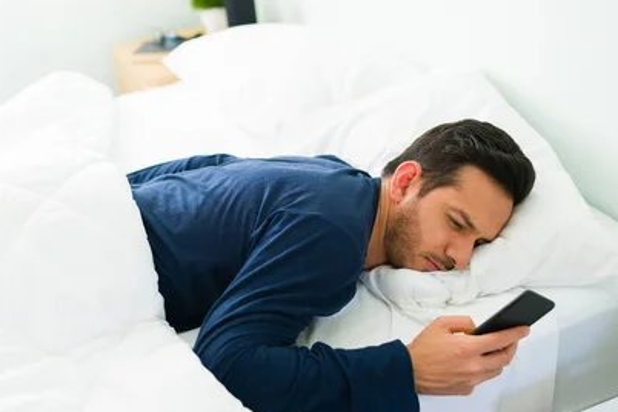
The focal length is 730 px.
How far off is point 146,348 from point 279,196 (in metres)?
0.30

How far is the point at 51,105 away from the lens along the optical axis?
167cm

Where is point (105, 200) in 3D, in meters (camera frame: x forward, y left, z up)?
(1.12, 0.31, 0.01)

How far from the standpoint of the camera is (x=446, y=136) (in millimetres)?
1229

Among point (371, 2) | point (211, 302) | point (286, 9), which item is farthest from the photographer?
point (286, 9)

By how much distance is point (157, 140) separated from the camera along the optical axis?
5.65 ft

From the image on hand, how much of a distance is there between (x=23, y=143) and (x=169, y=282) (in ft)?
1.97

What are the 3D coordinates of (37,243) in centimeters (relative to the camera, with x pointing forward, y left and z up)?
(104, 39, -5)

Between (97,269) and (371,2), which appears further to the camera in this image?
(371,2)

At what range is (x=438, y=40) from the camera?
1.68 metres

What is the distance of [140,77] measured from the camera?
89.8 inches

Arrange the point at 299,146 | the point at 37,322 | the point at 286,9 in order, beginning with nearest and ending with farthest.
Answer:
the point at 37,322 < the point at 299,146 < the point at 286,9

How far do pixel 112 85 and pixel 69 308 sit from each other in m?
1.92

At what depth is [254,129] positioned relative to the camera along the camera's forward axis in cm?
168

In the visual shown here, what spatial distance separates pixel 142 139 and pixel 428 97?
682 mm

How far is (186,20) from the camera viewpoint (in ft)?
9.18

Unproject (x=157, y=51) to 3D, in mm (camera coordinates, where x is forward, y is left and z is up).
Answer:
(2482, 515, 525)

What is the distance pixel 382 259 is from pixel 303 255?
0.80 feet

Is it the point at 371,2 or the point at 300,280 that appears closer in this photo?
the point at 300,280

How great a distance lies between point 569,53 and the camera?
1325 millimetres

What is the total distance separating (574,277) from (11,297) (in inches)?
33.1

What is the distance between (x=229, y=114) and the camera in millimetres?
1772
